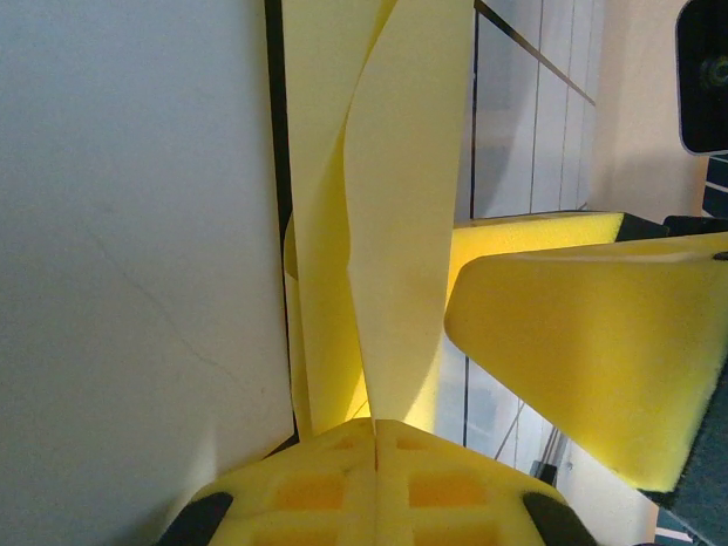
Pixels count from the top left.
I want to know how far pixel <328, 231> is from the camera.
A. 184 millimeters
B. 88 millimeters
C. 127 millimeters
B
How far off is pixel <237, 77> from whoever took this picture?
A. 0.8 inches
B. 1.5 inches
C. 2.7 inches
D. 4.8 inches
C
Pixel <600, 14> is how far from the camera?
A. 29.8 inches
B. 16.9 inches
B
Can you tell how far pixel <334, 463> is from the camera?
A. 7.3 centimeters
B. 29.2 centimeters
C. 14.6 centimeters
A
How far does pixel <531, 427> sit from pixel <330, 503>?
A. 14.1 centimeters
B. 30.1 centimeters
B
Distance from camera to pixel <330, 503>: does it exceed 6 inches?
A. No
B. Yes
A
